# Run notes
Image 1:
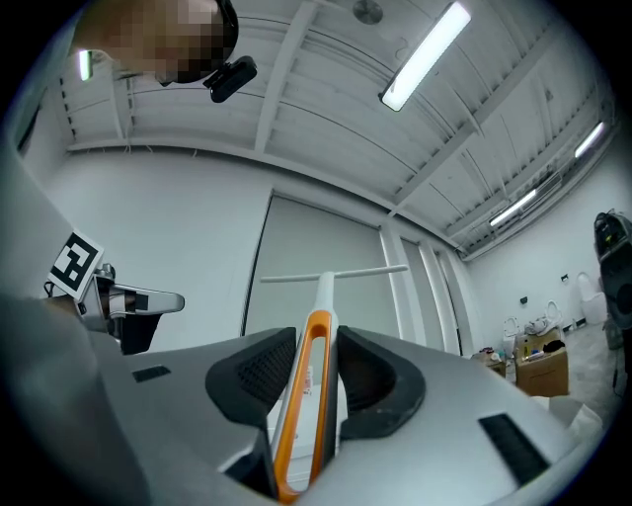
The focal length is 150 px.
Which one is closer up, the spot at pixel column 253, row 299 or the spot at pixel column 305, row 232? spot at pixel column 253, row 299
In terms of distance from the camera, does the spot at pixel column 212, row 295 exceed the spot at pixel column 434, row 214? No.
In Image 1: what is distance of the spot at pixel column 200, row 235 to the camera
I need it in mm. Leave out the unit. 863
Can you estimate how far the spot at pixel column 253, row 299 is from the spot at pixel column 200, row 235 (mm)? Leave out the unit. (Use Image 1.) 571
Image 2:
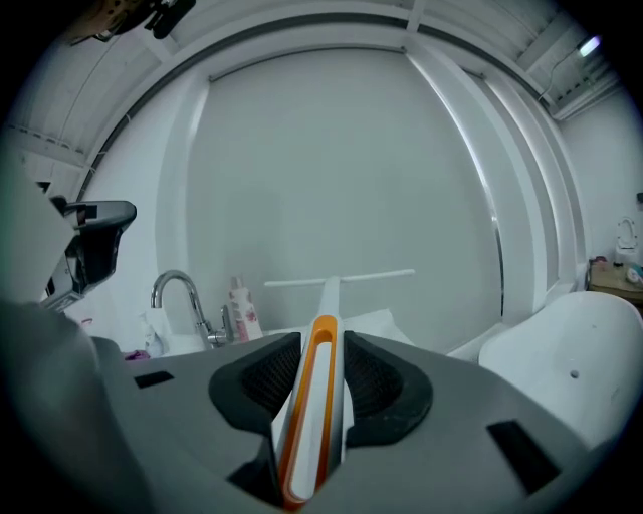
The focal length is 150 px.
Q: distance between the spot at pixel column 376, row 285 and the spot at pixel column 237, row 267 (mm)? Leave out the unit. 526
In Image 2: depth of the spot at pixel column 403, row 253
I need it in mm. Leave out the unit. 524
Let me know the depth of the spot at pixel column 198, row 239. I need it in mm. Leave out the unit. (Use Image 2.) 548
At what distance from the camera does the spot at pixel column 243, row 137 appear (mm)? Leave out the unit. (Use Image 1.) 1213
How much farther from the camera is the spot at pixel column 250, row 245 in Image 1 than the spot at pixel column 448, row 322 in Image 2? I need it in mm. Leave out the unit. 465
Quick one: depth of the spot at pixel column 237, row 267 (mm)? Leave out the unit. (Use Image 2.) 540
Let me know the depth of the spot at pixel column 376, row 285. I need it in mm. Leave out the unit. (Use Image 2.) 533
